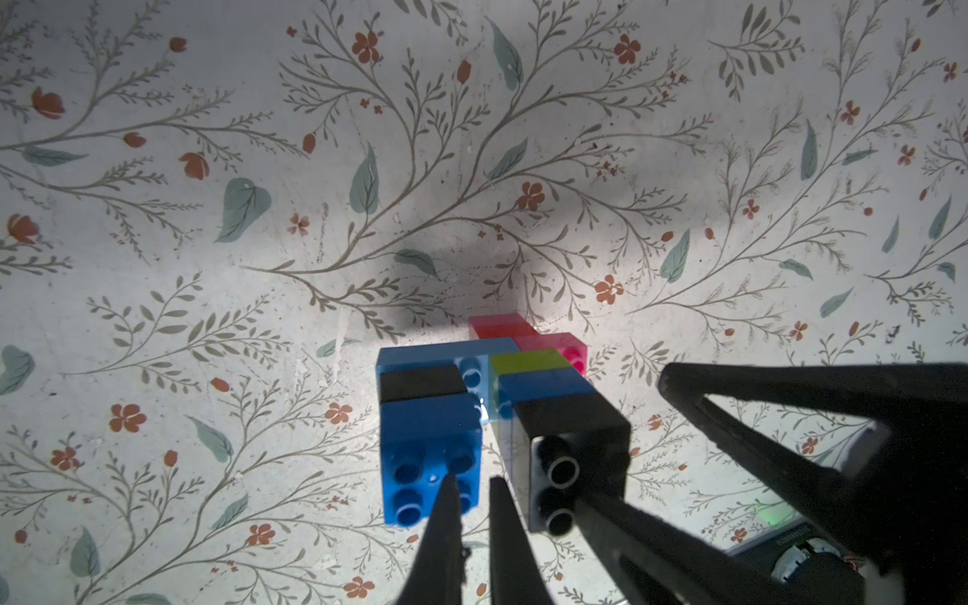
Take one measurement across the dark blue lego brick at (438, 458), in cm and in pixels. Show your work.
Real span: about 3.0 cm
Opposite edges: (380, 463), (480, 456)
Span in pixels = sqrt((480 - 380)^2 + (463 - 456)^2) = 100 px
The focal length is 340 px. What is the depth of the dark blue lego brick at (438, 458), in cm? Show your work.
Depth = focal length * real span / span in pixels = 340 * 3.0 / 100 = 10.2 cm
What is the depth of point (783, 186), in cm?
22.8
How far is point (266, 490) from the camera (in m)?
0.20
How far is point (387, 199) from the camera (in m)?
0.18
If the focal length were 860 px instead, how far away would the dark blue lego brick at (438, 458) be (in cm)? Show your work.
Depth = focal length * real span / span in pixels = 860 * 3.0 / 100 = 25.8 cm
